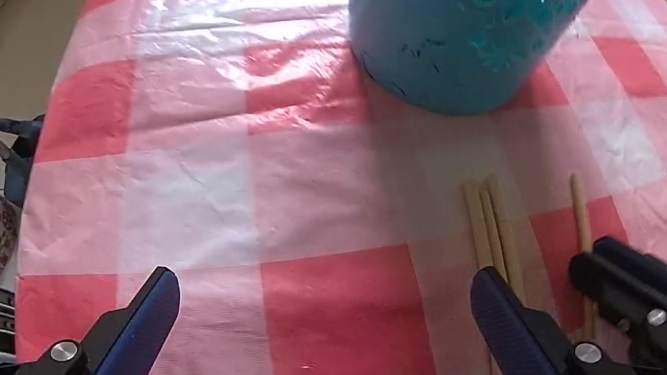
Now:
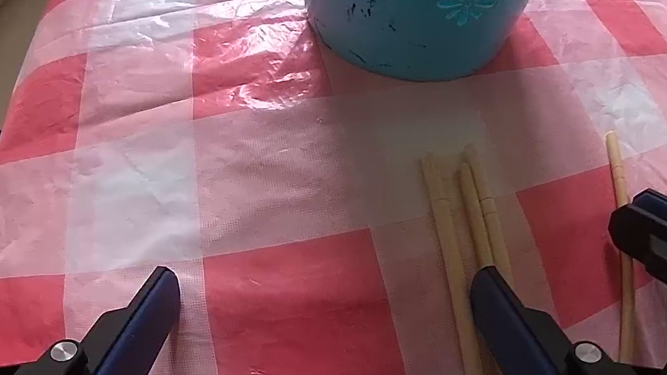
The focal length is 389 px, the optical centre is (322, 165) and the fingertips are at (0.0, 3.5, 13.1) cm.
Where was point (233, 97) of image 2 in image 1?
[286, 116]
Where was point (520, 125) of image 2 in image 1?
[534, 157]
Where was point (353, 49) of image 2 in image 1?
[396, 82]
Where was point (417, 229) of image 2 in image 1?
[449, 245]
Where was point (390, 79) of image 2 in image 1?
[425, 110]
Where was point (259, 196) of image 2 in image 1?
[313, 210]
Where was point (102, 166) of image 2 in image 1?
[157, 172]
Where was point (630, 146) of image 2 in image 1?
[627, 181]
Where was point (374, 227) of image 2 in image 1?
[411, 241]
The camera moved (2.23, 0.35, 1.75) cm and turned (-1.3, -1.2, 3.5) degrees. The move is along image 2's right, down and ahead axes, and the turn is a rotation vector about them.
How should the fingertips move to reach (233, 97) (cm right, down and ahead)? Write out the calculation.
In image 1: (286, 116)
Lens distortion: small
Without the rotation = (286, 116) rotated by (1.3, 1.2, -3.5) degrees = (291, 109)
Disparity in x = 291 − 233 = 58 px
Pixels from centre = 291 − 322 = -31 px
Depth = (focal length × move right − pixels from centre × move ahead) / disparity = (389 × 2.23 − (-31) × 1.75) / 58 = (867.47 − (-54.25)) / 58 = 921.72 / 58 = 15.9 cm
Right of the camera = (x − centre x) × depth / focal length = (233 − 322) × 15.9 / 389 = -3.6 cm
Down from the camera = (y − centre y) × depth / focal length = (97 − 165) × 15.9 / 389 = -2.8 cm
From the fingertips = (right, down, depth) − fingertips = (-3.6, -2.8, 15.9) − (0.0, 3.5, 13.1) = (-3.6, -6.3, 2.8) cm
Would the fingertips close on that exact spot? no
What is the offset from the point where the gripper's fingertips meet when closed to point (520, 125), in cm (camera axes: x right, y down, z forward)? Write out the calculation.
In image 1: (534, 157)
Lens distortion: too large to triangulate
Depth by eye ≈ 14.6 cm
Right of the camera ≈ 8.2 cm
Down from the camera ≈ -1.7 cm
From the fingertips = (right, down, depth) − fingertips = (8.2, -1.7, 14.6) − (0.0, 3.5, 13.1) = (8.2, -5.2, 1.5) cm
Would the fingertips close on that exact spot? no
